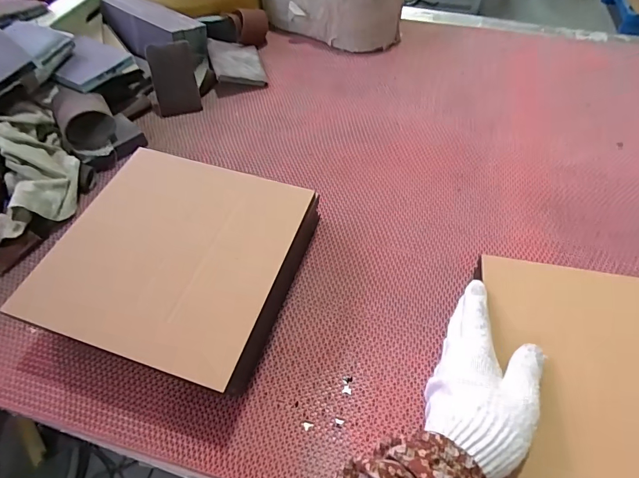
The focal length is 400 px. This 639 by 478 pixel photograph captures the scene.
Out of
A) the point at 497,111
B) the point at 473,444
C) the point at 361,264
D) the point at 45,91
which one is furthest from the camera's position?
the point at 497,111

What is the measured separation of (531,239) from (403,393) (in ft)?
0.875

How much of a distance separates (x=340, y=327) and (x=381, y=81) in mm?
460

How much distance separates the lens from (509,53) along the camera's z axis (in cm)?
74.5

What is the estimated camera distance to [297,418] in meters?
0.402

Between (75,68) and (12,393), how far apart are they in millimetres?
448

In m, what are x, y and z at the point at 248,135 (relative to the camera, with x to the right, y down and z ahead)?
(-0.113, -0.164, 0.636)

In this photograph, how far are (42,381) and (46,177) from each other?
0.870 ft

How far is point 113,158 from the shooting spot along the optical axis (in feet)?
1.948

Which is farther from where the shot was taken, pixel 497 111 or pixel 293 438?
pixel 497 111

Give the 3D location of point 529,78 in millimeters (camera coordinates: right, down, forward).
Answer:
(368, -283, 704)

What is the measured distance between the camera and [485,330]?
1.115ft

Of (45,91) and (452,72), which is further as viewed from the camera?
(452,72)

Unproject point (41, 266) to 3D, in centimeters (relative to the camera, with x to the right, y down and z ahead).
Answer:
(-28.3, 2.8, 40.9)

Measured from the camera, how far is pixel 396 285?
490 millimetres

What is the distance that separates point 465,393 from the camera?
0.304 meters

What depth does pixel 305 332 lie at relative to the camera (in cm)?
45.5

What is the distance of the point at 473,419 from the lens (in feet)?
0.940

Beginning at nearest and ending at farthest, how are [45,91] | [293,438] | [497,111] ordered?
[293,438] → [45,91] → [497,111]

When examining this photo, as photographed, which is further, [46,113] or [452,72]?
[452,72]

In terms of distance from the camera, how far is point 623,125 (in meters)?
0.638

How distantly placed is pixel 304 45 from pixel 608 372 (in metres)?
0.698

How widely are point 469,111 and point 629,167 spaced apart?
0.797ft
